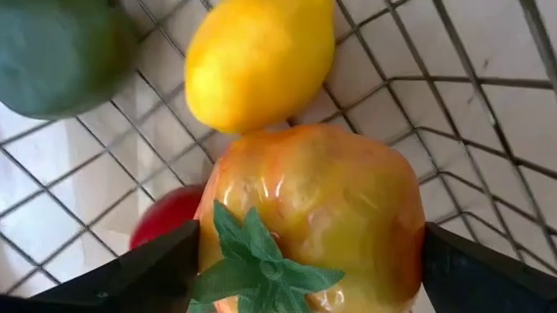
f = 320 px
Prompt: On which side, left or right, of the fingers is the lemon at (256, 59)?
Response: left

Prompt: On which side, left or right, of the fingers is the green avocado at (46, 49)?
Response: left

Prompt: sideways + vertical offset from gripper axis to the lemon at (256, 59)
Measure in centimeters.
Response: left by 2.0 cm, up by 5.7 cm

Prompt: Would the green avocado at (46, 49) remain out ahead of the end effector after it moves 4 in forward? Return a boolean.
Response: false

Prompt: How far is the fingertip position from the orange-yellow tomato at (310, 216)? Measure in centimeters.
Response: roughly 2.7 cm

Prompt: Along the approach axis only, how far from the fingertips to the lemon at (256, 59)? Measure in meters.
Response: roughly 0.029 m

